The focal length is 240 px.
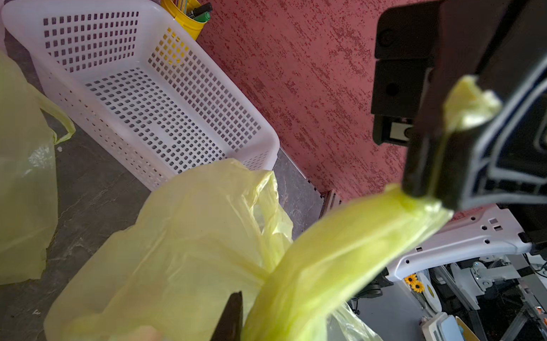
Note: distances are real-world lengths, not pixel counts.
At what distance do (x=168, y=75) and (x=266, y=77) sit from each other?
31.5cm

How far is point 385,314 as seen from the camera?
65.2cm

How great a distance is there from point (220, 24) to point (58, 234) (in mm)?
641

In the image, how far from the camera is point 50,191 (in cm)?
21.2

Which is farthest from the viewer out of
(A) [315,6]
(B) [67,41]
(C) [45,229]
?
(A) [315,6]

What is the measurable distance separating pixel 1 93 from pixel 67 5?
20.5 centimetres

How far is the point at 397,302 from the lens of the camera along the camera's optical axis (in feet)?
2.374

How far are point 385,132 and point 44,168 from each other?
0.905 feet

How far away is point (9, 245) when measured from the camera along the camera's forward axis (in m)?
0.196

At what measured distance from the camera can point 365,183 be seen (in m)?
0.741

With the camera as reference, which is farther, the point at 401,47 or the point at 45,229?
the point at 45,229

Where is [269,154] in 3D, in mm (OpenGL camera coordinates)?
(-9, 28, -448)

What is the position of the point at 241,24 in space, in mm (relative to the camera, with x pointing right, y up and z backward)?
(-93, 388, -667)

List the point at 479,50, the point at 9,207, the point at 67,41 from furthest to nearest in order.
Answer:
the point at 67,41 → the point at 9,207 → the point at 479,50

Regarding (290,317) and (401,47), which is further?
(401,47)

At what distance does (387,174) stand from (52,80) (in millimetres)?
744

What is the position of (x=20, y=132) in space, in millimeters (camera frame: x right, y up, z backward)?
(-196, 28, -174)

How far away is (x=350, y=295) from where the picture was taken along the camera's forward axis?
68mm

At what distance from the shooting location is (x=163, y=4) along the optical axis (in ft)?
1.464

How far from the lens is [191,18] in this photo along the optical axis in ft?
1.510

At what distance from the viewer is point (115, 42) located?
1.282 feet

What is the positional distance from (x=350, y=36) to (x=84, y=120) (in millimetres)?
581

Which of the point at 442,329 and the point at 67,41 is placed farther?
the point at 442,329
